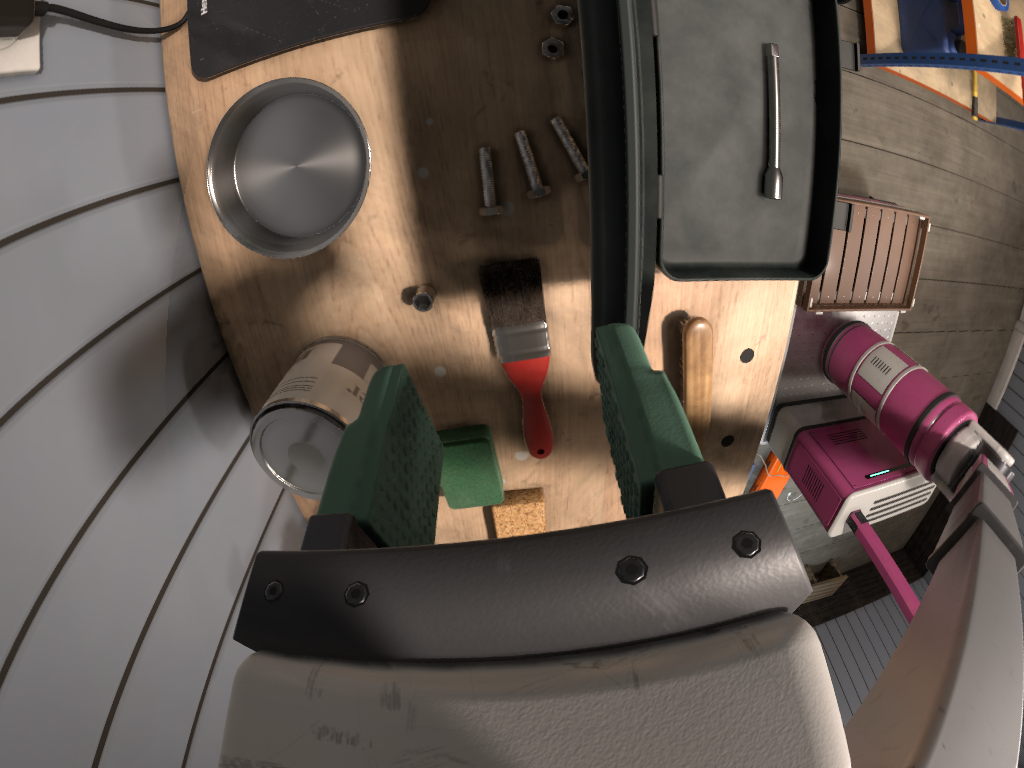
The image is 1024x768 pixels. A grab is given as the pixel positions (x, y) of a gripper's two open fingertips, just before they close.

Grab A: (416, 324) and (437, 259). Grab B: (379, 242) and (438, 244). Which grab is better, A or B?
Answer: A

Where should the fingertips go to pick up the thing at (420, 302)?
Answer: [[406, 284], [446, 301]]

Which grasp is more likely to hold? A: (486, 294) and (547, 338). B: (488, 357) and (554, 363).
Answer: B

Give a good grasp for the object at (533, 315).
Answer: [[490, 355], [556, 345]]

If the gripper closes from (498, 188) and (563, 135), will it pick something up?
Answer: No

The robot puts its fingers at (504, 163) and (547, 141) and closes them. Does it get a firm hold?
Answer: Yes

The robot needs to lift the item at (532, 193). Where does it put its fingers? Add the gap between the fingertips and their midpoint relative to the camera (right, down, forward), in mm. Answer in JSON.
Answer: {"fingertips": [[510, 166], [548, 158]], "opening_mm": 32, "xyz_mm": [14, -181, 329]}

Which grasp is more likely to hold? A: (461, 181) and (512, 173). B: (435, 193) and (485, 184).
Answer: A

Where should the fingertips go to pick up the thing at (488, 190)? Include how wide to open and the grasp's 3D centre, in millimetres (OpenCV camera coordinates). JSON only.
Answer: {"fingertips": [[467, 182], [508, 180]], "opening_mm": 33, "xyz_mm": [-20, -167, 336]}

